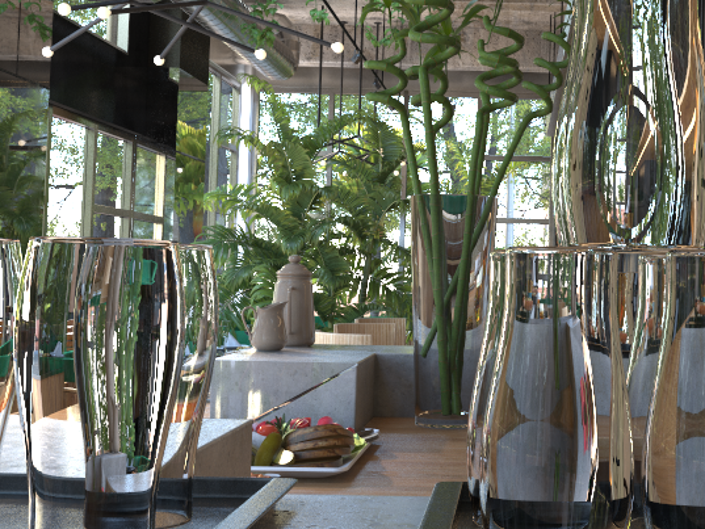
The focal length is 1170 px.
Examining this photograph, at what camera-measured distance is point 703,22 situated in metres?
4.78

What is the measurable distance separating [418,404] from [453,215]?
430mm

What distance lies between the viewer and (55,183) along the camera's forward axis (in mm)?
9647

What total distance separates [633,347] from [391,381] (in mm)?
1980

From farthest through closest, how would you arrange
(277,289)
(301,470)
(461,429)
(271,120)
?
(271,120)
(277,289)
(461,429)
(301,470)

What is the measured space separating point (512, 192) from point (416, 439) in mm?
12784

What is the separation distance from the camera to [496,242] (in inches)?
592

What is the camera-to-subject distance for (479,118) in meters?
2.55

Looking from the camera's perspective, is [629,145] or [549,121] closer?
[629,145]

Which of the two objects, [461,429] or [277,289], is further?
[277,289]

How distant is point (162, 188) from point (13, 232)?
3.46 metres

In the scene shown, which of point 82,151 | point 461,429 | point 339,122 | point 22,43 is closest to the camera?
point 461,429

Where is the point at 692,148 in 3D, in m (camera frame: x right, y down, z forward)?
(0.22, -0.07, 0.73)

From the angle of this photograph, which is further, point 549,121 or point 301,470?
point 549,121

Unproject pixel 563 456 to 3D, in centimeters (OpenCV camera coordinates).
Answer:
(13, 12, 73)

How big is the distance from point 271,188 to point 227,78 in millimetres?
3335

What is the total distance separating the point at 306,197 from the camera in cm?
1144

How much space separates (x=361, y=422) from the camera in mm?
2620

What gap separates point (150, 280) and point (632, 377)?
36 centimetres

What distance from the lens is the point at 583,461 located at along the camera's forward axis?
2.41ft

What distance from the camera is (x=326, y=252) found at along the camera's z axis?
1140cm

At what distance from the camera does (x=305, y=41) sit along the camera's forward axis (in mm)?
14520

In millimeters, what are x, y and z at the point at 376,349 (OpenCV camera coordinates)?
(63, 213, 2963)
